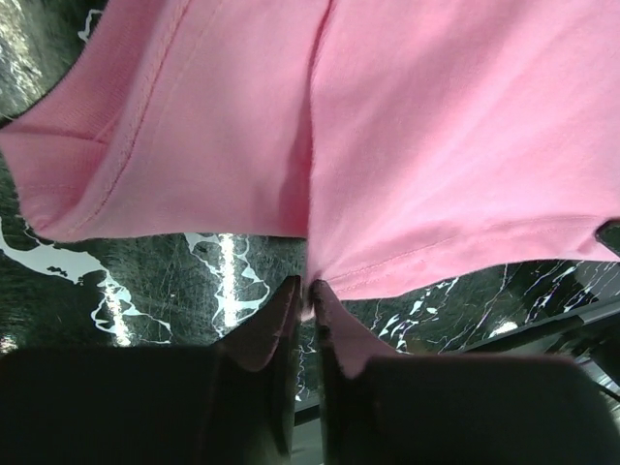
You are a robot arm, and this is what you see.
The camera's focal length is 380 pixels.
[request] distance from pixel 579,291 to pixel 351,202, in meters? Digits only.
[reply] 0.339
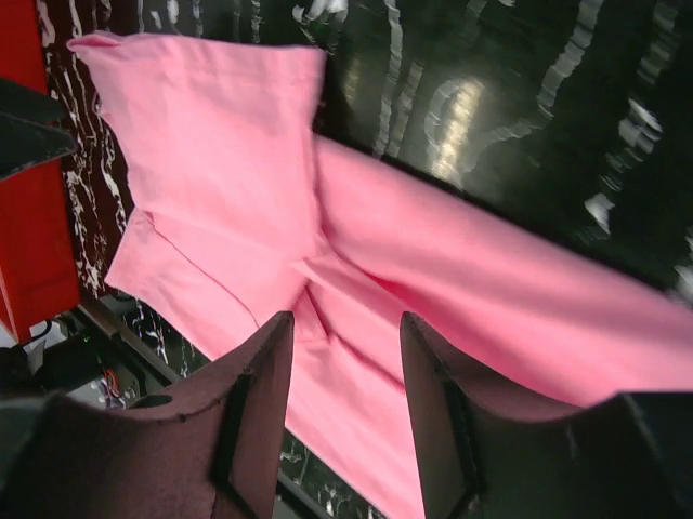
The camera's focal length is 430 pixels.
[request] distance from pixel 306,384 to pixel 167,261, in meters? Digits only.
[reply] 0.165
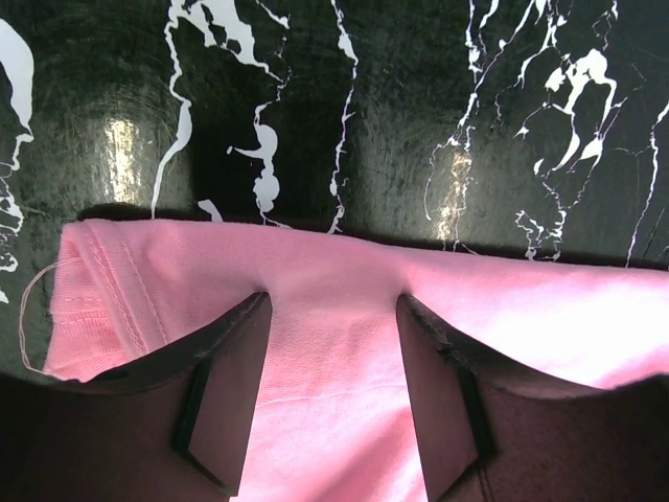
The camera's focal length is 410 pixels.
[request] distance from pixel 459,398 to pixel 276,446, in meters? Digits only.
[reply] 0.121
